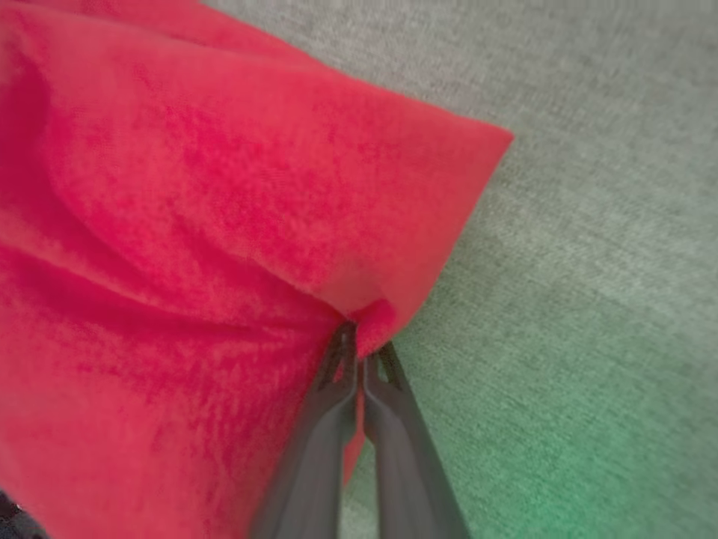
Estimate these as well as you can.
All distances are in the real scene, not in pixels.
The direct distance between point (328, 37) and point (615, 174) works out to 3.0 in.
Point (419, 69) has a depth from the camera of 3.6 in.
Looking through the camera, point (526, 399) is about 3.4 in away.
The photo places point (663, 291) at a depth of 3.2 in.
In this image, the depth of point (515, 165) is roughly 3.4 in.
The distance between the lens and point (615, 174) is 3.2 in.
